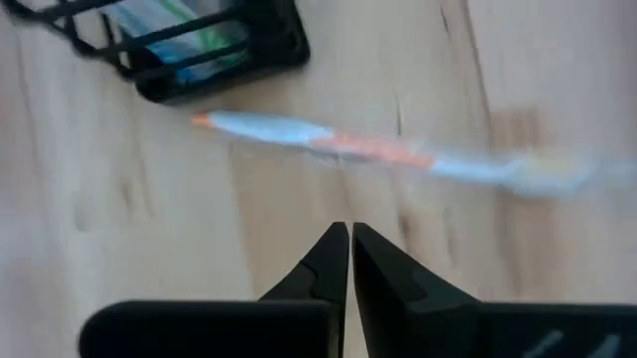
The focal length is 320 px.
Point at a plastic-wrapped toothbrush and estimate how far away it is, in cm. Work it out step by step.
Pixel: (535, 175)
Endpoints: (217, 130), (589, 181)
Size in pixels = √((589 - 217)² + (181 - 130)²) = 375 px
Actual size ≈ 18.3 cm
Depth = focal length · actual size / size in pixels = 320 · 18.3 / 375 = 15.6 cm
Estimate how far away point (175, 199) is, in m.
0.160
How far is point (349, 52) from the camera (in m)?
0.160
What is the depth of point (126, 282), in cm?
16.0
